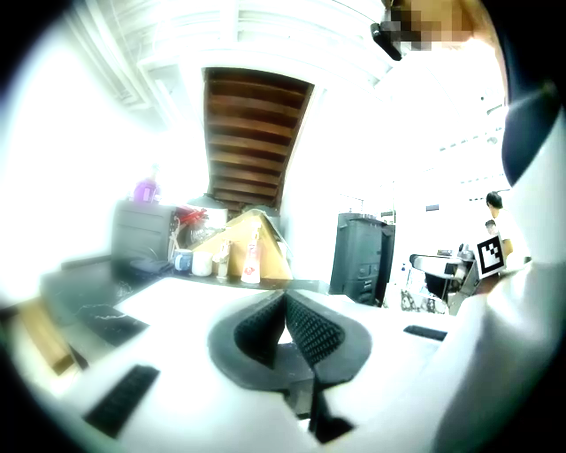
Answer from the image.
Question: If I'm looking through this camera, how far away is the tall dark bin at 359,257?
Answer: I'd say 1.04 m.

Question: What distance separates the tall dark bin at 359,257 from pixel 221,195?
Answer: About 2.38 m, straight-line.

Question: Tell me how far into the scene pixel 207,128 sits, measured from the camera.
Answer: It's 1.37 m away.

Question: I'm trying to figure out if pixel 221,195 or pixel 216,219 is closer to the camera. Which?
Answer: It looks like pixel 216,219 is nearer.

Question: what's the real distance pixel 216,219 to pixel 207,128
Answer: I'd say 1.22 m.

